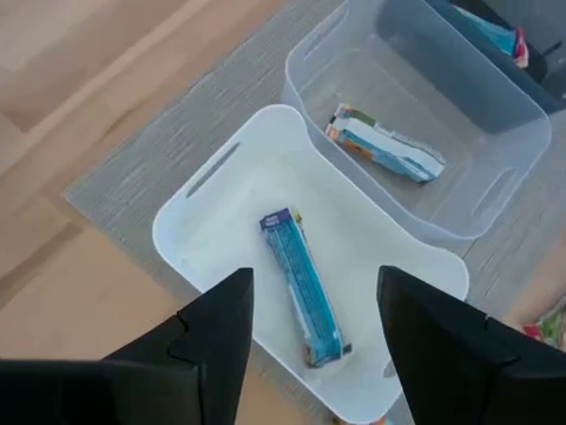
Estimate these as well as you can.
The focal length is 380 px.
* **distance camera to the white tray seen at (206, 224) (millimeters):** 324
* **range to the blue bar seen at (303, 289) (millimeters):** 316
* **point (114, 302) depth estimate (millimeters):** 301
